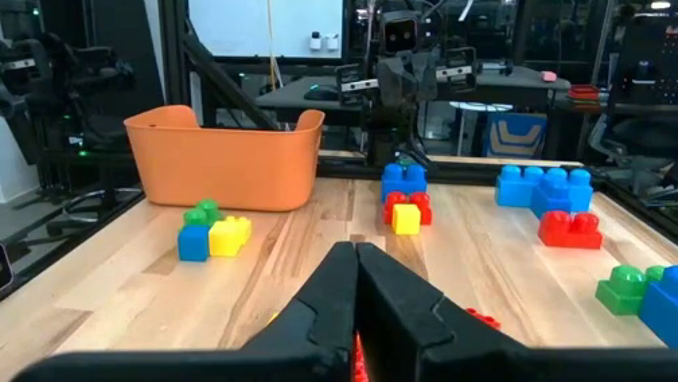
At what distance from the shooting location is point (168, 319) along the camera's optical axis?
15.01 inches

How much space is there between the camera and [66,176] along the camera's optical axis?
2.716 metres

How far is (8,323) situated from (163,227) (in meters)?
0.213

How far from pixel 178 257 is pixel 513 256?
0.388 m

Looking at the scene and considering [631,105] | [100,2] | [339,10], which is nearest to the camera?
[631,105]

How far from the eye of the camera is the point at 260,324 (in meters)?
0.380

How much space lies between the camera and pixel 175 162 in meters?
0.588

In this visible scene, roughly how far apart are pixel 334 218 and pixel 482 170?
335 mm

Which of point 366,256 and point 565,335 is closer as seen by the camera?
point 366,256

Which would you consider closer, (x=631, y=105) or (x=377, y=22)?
(x=377, y=22)

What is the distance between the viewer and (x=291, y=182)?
0.599m

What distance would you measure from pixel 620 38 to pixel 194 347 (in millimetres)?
2348

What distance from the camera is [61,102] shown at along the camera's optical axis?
815 millimetres

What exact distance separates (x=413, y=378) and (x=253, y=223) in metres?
0.533

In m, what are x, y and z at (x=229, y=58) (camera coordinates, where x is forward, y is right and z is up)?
(3.273, -0.839, 1.011)

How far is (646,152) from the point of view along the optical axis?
9.664 feet

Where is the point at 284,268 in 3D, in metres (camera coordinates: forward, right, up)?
(0.473, -0.060, -0.084)

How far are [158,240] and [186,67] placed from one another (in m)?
0.347

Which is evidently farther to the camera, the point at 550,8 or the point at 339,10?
the point at 550,8

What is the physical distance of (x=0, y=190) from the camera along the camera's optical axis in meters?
2.481

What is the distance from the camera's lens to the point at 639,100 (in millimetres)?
2135

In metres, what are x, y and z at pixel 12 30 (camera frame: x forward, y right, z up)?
(0.724, -0.571, 0.281)

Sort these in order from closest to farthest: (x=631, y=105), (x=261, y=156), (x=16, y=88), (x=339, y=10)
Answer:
(x=261, y=156), (x=16, y=88), (x=631, y=105), (x=339, y=10)
